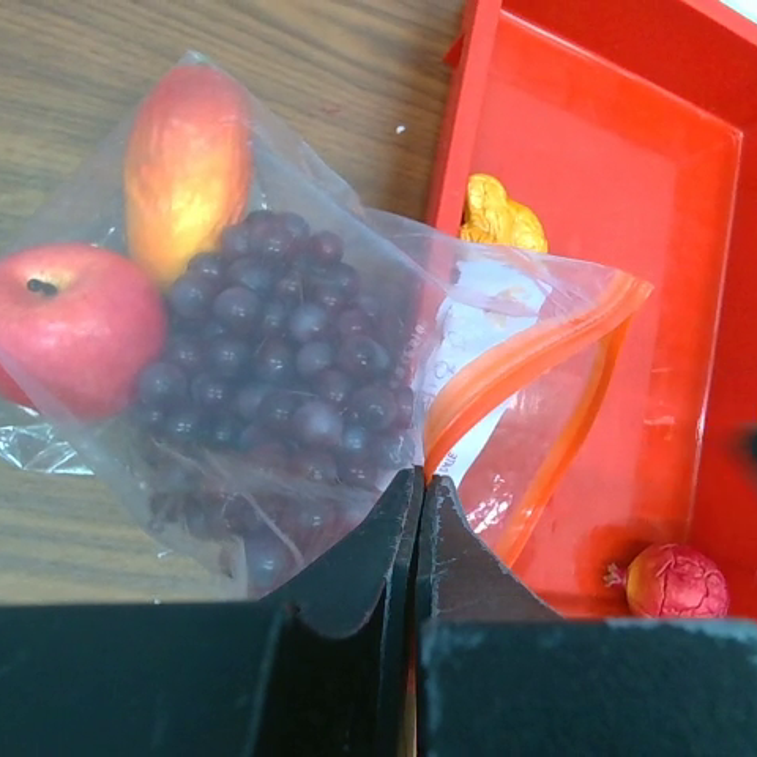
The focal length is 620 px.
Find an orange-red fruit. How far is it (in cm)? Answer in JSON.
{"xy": [186, 158], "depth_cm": 28.8}
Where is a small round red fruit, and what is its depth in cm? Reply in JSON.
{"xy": [675, 581], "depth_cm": 40.3}
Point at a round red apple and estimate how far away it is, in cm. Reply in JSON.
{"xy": [63, 324], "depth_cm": 25.1}
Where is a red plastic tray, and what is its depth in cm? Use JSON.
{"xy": [639, 190], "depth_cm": 45.9}
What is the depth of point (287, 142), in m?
0.350
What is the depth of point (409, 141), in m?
0.385
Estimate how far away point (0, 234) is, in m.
0.296
